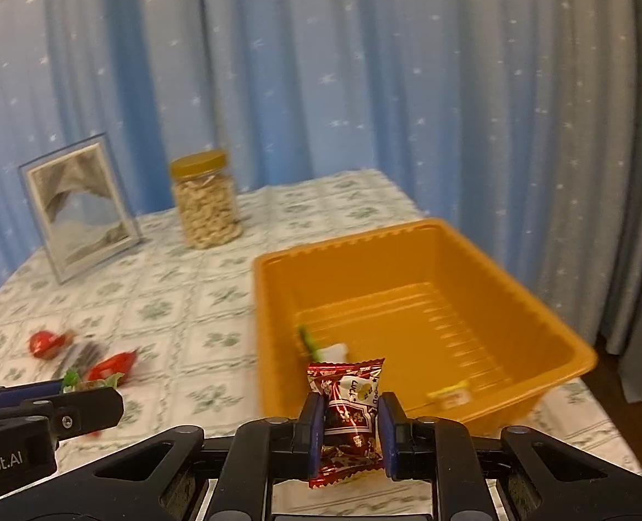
How far are the dark red patterned snack packet at column 349, row 421 and the orange tray at column 264, row 319 from each other? Use centimeters. A rough figure will do. Reply in plain English. A straight line from the dark red patterned snack packet at column 349, row 421 to the orange tray at column 264, row 319 would be 20 cm long.
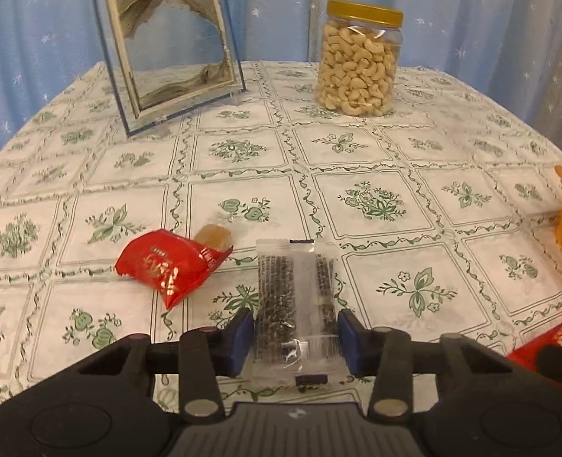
How far are the small brown sweet at column 214, row 236 and the spot at pixel column 24, row 184 from each other? Use centimeters. A rough figure will do. Reply in plain English. A straight line from the small brown sweet at column 214, row 236 to the spot at pixel column 24, row 184 would be 24 cm long.
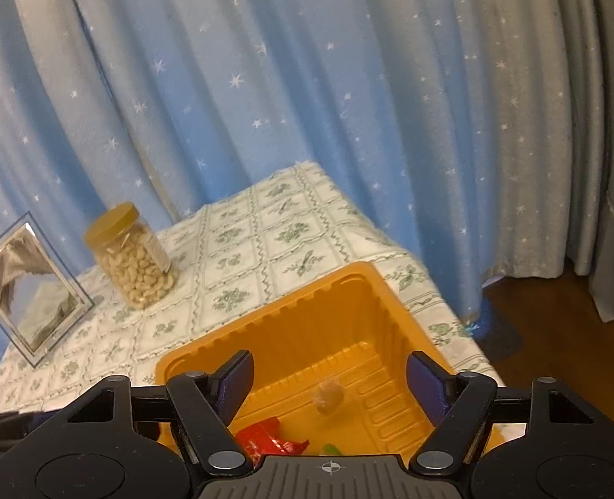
How far are the tray at column 283, row 309 and the red packet at column 264, row 438 from each other? Use centimeters. A rough figure will do. Reply in plain English. A straight line from the tray at column 283, row 309 to the red packet at column 264, row 438 would be 11 cm long.
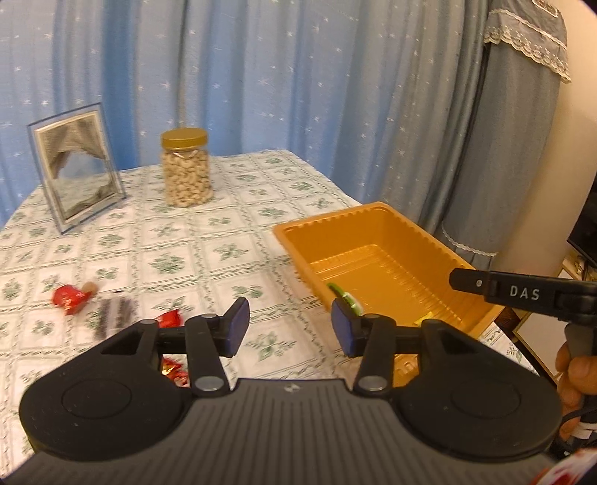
How far are the spot at pixel column 175, row 115 and the dark snack pack at column 115, row 317 from each other? Use centimeters. A rough figure will do. Reply in plain English. A straight line from the spot at pixel column 175, row 115 to the dark snack pack at column 115, row 317 would be 59 cm long.
